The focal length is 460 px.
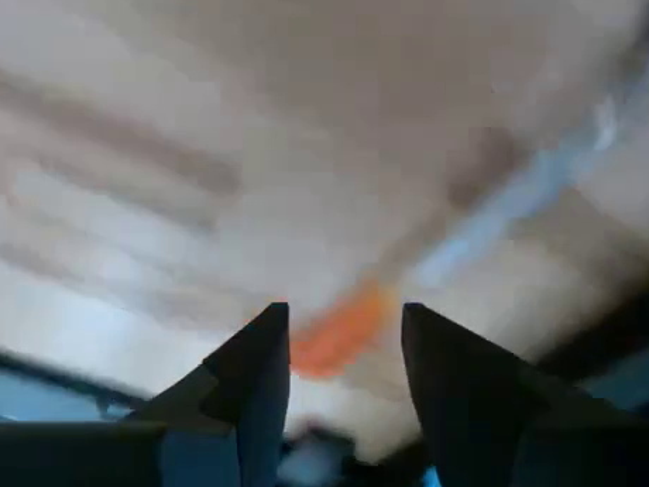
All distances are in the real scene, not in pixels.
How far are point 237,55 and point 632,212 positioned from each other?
10.7 cm

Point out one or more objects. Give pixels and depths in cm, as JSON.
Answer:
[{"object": "orange-handled utensil", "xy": [339, 338], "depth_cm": 15.7}]

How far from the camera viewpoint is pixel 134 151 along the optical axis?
111 mm

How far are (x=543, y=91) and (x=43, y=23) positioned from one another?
10.7 cm

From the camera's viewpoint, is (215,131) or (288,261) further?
(288,261)

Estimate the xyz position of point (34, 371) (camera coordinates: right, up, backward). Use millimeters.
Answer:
(-116, -51, -176)

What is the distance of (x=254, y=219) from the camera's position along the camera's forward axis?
12.4 centimetres

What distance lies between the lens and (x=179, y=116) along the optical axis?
10.5cm

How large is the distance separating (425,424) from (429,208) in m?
0.055

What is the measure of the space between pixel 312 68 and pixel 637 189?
8.7 cm

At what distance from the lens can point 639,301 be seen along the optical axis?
0.143 metres

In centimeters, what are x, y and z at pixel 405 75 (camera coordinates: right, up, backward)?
(1.7, 3.6, -9.9)

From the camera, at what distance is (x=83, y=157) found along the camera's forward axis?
0.369 ft

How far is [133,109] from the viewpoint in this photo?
104 mm

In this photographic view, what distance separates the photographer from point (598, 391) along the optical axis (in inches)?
5.92

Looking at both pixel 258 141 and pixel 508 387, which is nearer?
pixel 508 387

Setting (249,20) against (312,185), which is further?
(312,185)

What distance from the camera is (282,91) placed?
0.101 meters
